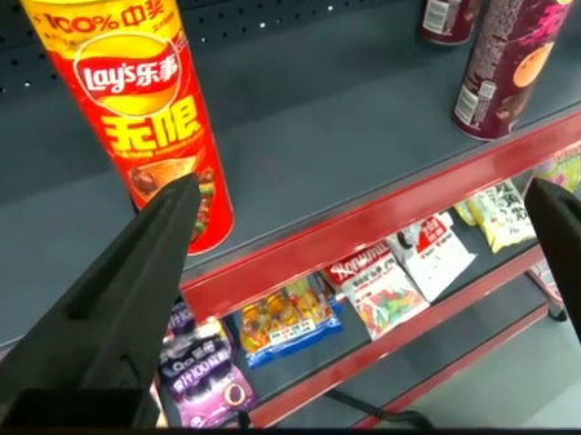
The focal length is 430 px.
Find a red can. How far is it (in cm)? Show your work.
Pixel: (149, 100)
Edge pixels: (88, 120), (191, 59)
Apparent span = √((191 - 88)² + (120 - 59)²) = 120 px
Real span ≈ 6.5 cm
Distance from the camera = focal length × real span / apparent span = 430 × 6.5 / 120 = 23.3 cm
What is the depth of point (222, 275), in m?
0.319
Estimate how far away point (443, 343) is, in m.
1.133
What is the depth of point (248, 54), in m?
0.507
